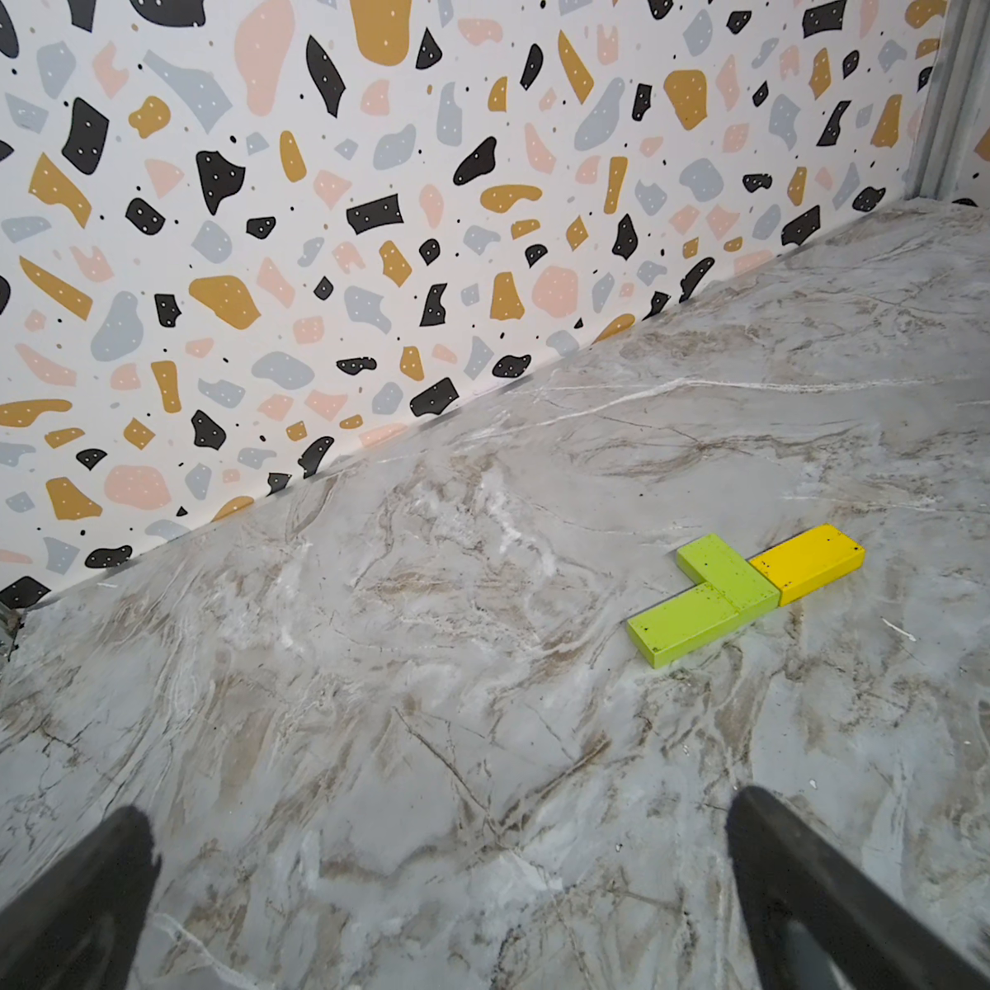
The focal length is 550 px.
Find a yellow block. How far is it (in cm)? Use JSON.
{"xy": [807, 562], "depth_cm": 35.3}
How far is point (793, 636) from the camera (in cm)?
33.7
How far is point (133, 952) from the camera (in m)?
0.09
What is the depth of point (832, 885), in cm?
6.9
